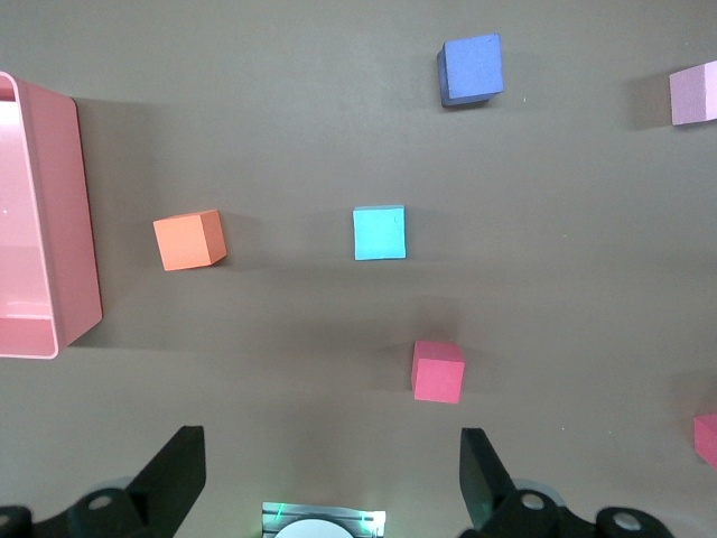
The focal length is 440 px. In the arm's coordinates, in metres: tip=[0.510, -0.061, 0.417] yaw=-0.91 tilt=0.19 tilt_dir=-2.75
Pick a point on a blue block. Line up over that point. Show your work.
Blue block: pixel (468, 62)
Where the gripper would land: (368, 243)
Gap right in the image ≈ 0.111 m
Gap up in the image ≈ 0.195 m
Image right, in the arm's axes = (cos(yaw), sin(yaw)) = (cos(-0.91), sin(-0.91)) = (0.614, -0.790)
Image up, in the arm's axes = (-sin(yaw), cos(yaw)) = (0.790, 0.614)
Move = gap right * image right + gap up * image up = 0.111 * (0.614, -0.790) + 0.195 * (0.790, 0.614) = (0.222, 0.032) m
Target = tip + move = (0.510, -0.061) + (0.222, 0.032) = (0.732, -0.029) m
Distance to move = sqrt(0.222^2 + 0.032^2) = 0.224 m
Lined up before moving (within 0.02 m)? 0.224 >= 0.02, so no
